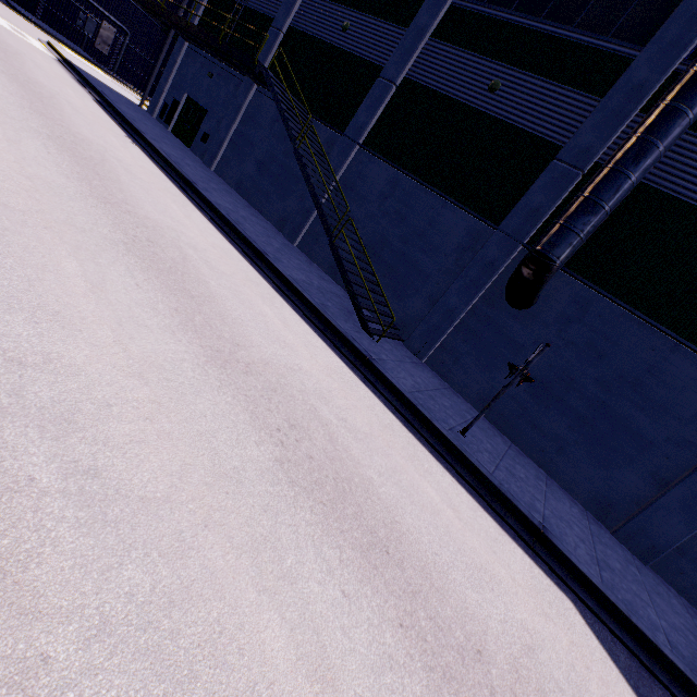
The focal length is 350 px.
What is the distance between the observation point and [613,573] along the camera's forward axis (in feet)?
23.4

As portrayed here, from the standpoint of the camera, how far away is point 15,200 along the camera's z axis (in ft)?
16.9

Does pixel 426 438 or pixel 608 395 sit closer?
pixel 426 438

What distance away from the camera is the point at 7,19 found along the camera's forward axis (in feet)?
65.1

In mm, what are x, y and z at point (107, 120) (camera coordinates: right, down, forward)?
(-9761, -9232, 14102)

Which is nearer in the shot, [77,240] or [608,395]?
[77,240]

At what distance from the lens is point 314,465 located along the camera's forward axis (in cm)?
445

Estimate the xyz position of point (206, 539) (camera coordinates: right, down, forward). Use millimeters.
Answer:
(-1154, 1552, 2830)

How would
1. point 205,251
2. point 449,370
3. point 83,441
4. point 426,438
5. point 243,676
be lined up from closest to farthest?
point 243,676 < point 83,441 < point 426,438 < point 205,251 < point 449,370

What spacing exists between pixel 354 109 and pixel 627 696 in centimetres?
1823

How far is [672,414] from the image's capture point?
29.8 feet

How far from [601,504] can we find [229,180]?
20.9 m

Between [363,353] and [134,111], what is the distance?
2083cm

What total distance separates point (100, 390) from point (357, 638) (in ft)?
10.6

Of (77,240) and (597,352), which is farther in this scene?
(597,352)

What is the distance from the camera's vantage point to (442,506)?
5.60m

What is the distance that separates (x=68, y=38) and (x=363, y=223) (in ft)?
124

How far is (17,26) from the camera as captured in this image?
20047 millimetres

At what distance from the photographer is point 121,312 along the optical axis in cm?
455

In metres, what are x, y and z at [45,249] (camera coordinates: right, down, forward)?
(-4.03, -1.31, 4.62)

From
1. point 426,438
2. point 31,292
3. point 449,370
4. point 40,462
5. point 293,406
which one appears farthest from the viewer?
point 449,370

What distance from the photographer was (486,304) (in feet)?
38.0

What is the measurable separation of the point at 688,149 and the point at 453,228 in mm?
6217
